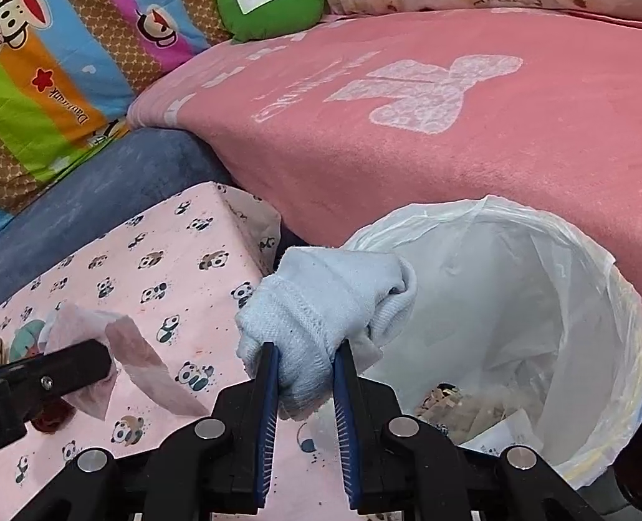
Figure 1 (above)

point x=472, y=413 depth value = 38 cm
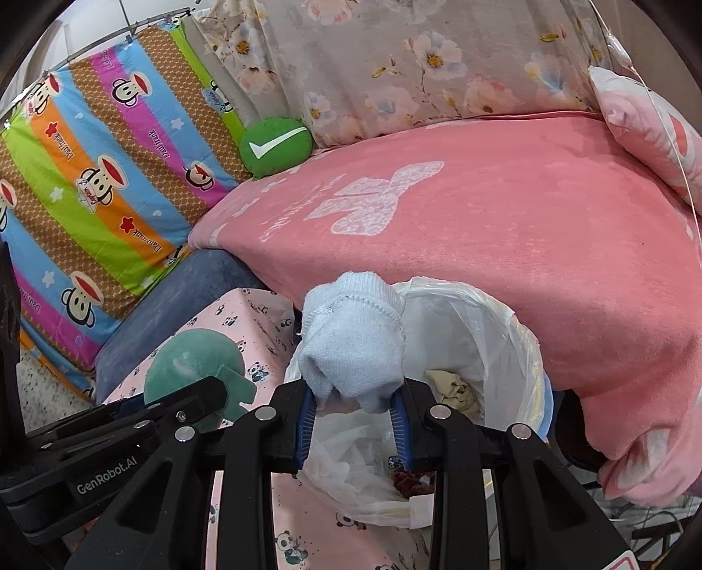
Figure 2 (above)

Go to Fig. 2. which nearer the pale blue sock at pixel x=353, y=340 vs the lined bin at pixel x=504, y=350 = The pale blue sock
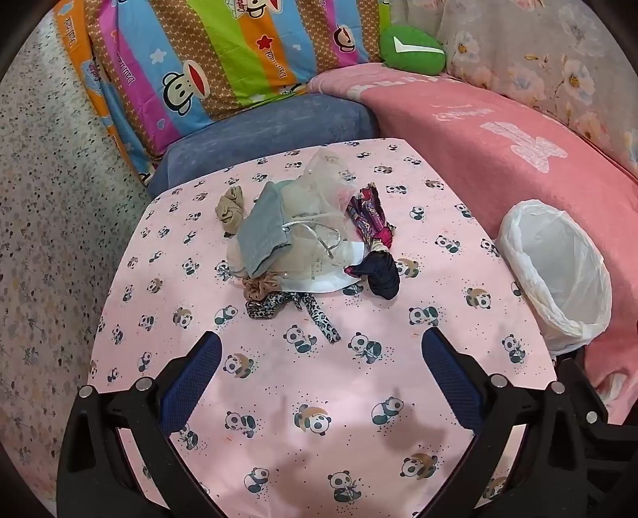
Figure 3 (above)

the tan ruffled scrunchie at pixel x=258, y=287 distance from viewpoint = 28 cm
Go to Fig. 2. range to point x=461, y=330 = 32 cm
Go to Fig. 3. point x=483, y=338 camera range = 22 cm
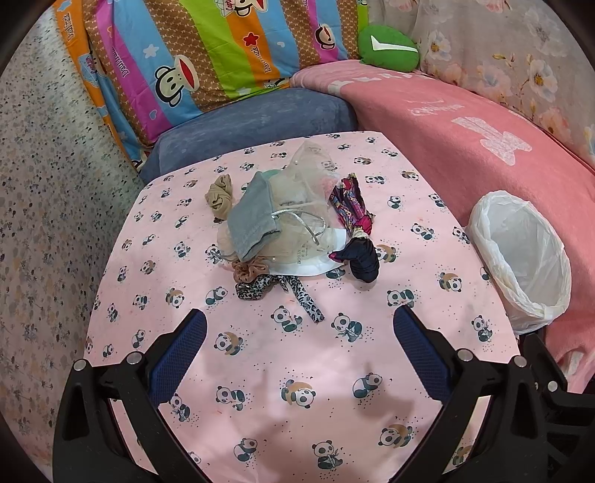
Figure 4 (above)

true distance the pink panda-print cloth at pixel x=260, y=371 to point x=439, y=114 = 72 cm
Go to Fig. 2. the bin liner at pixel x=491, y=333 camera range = 26 cm
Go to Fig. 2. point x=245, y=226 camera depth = 70 cm
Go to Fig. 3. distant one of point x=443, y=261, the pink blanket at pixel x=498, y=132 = The pink blanket at pixel x=498, y=132
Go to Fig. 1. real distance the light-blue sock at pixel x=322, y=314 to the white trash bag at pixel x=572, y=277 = 26 cm
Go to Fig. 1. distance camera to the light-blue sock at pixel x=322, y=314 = 12 cm
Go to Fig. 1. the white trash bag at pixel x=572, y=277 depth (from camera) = 27 cm
